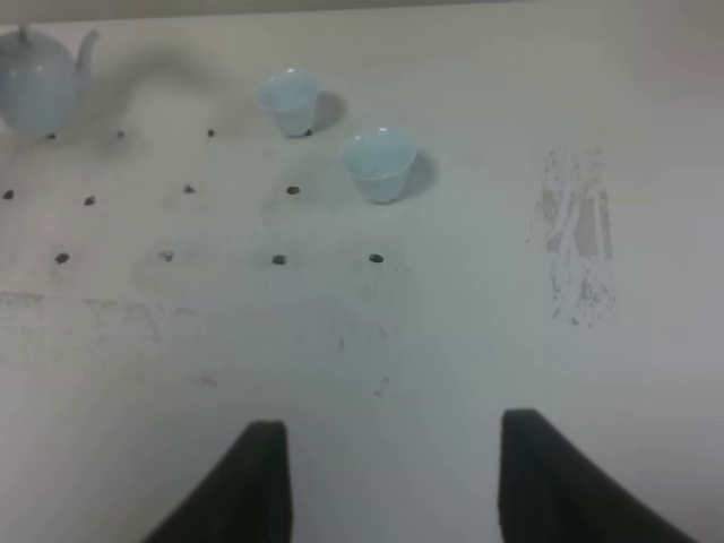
What depth does the camera see point (591, 117) at in centimeters? Round it.
roughly 57 centimeters
Give me the depth of point (52, 322). Give it in centimeters. Round it.
roughly 49 centimeters
Tell me the distance from the camera to point (494, 405). Give it in centimeters. Round it.
roughly 41 centimeters
Tell me if point (157, 165) is beyond 47 centimeters from the camera. True or false?
true
Estimate the extra distance from the camera to point (507, 35) compared with point (373, 473). Give it in centimeters. Round it.
roughly 27 centimeters
In this picture, how far from the camera is point (682, 337) in centimeters? Round it.
roughly 42 centimeters
